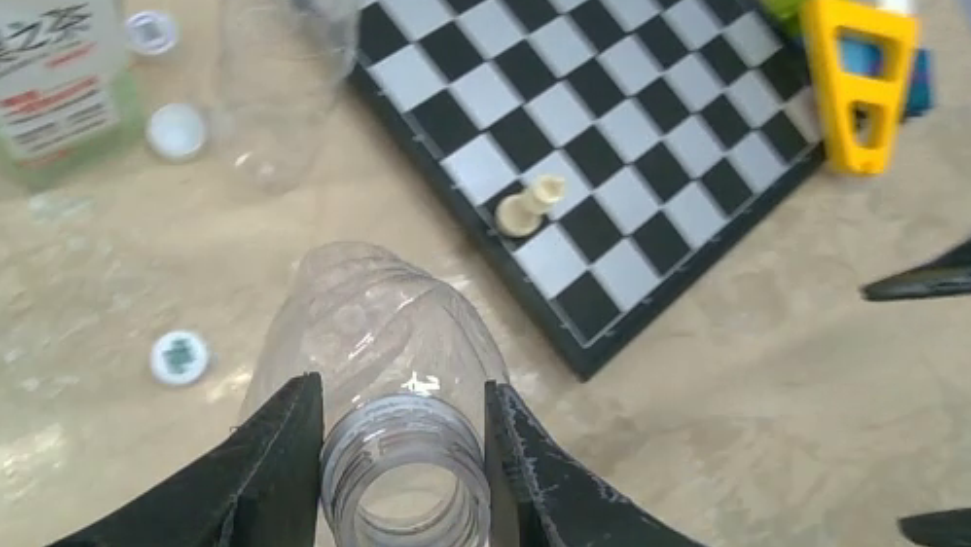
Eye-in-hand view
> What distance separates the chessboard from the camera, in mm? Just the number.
496
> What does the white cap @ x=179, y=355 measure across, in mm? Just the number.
29
